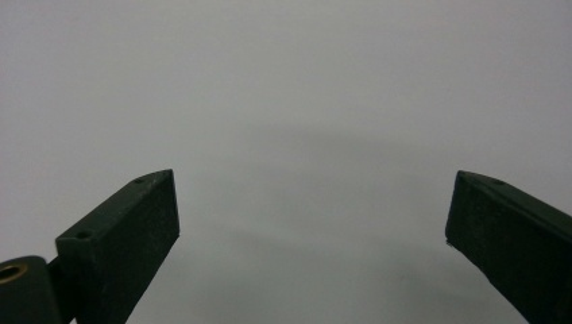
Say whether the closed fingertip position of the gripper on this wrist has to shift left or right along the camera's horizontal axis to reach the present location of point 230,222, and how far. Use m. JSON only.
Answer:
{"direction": "left", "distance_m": 0.032}

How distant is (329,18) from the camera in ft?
0.76

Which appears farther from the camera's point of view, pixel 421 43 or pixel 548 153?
pixel 421 43

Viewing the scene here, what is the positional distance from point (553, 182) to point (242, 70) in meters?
0.17

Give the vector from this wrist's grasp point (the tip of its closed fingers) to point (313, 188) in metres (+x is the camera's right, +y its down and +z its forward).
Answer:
(0.004, 0.003, 0.018)

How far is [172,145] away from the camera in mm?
151

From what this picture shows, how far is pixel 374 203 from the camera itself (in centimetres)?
12.4

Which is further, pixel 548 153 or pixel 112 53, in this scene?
pixel 112 53

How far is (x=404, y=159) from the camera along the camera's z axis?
13.8 cm

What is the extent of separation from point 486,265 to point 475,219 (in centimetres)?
1.2

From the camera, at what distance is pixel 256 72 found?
18.8 cm

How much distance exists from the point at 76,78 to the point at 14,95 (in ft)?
0.12

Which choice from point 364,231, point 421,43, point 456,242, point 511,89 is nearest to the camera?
point 456,242

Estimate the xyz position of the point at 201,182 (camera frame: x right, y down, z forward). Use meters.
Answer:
(-0.038, 0.009, 0.135)

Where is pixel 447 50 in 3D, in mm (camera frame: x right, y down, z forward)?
(109, -75, 195)

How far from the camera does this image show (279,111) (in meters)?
0.16

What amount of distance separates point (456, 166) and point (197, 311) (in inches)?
4.90

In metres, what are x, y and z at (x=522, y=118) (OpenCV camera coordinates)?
(0.124, -0.023, 0.152)

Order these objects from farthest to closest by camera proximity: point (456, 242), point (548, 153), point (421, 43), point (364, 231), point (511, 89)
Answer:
point (421, 43) → point (511, 89) → point (548, 153) → point (364, 231) → point (456, 242)

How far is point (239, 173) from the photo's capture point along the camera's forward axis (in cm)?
13.7

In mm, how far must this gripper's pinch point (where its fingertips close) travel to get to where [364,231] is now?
30

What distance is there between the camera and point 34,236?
0.12m

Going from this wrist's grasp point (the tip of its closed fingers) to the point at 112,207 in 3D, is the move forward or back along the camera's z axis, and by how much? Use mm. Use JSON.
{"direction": "back", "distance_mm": 46}

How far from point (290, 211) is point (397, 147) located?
0.06 meters

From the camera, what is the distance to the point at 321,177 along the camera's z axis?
13.3cm

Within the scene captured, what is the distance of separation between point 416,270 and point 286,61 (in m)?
0.15
